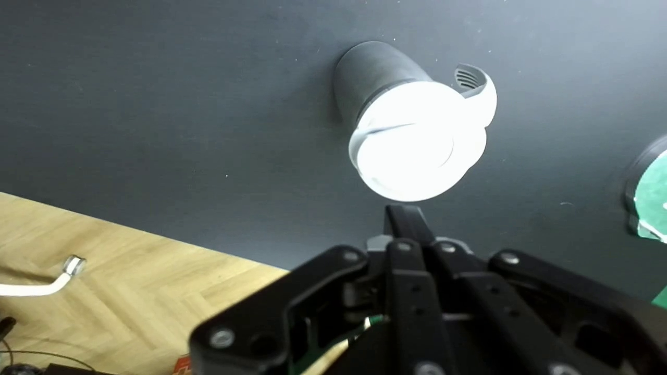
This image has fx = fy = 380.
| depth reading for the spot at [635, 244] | 0.619 metres |
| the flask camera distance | 0.254 metres |
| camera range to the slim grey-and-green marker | not in frame |
